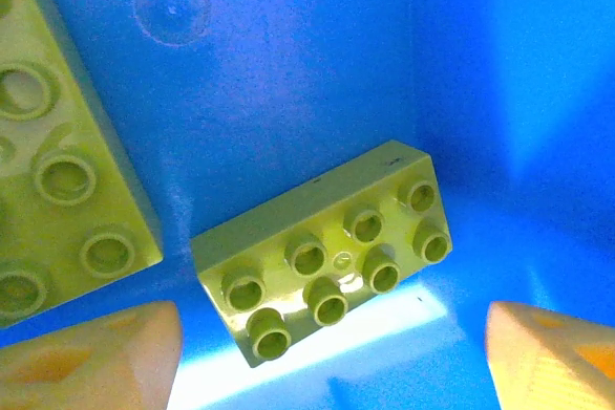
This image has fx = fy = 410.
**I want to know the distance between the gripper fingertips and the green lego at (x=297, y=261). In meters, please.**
0.017 meters.

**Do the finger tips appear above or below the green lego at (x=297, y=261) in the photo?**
Below.

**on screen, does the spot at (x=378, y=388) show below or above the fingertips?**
Below.

